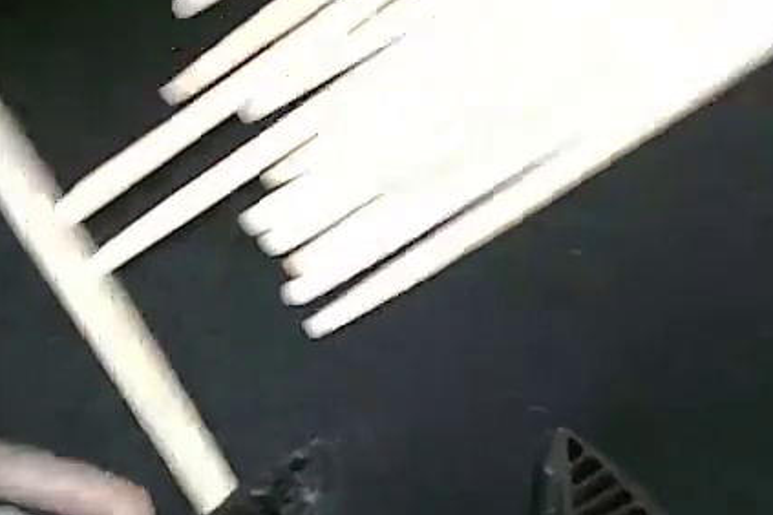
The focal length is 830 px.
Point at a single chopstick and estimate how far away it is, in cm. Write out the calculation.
Location: (61, 260)
Edge pixels: (10, 225), (57, 194)
Size in the image = sqrt((57 - 10)^2 + (225 - 194)^2) = 56 px
Actual size: about 1.3 cm
Depth = focal length * actual size / size in the image = 830 * 1.3 / 56 = 19.3 cm
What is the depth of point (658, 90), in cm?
19.1
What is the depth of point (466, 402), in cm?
20.8
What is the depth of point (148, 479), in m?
0.21
